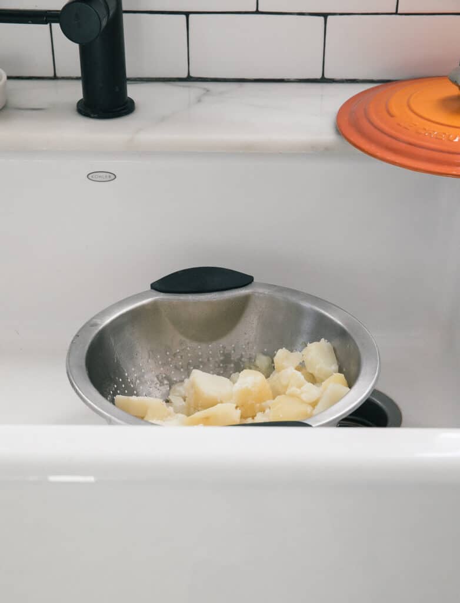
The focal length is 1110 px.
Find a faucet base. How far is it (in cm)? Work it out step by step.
Location: (105, 113)
Endpoints: (77, 111), (133, 109)
Size in pixels = sqrt((133 - 77)^2 + (111 - 109)^2) = 56 px
True size: about 5.7 cm
Distance = focal length * true size / size in pixels = 1110 * 5.7 / 56 = 113.0 cm
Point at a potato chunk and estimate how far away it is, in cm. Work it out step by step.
Location: (215, 416)
Endpoints: (184, 420), (240, 412)
Size in pixels = sqrt((240 - 184)^2 + (420 - 412)^2) = 57 px
True size: about 4.8 cm
Distance = focal length * true size / size in pixels = 1110 * 4.8 / 57 = 93.5 cm
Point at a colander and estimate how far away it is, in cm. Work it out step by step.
Location: (209, 340)
Endpoints: (69, 349), (367, 332)
Size in pixels = sqrt((367 - 69)^2 + (349 - 332)^2) = 298 px
True size: about 28.5 cm
Distance = focal length * true size / size in pixels = 1110 * 28.5 / 298 = 106.2 cm
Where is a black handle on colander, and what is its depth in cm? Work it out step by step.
Location: (202, 280)
Endpoints: (151, 284), (253, 278)
Size in pixels = sqrt((253 - 151)^2 + (284 - 278)^2) = 102 px
True size: about 9.9 cm
Distance = focal length * true size / size in pixels = 1110 * 9.9 / 102 = 107.7 cm
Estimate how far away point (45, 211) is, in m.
1.13
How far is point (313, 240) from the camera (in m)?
1.14
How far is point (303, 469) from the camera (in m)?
0.74
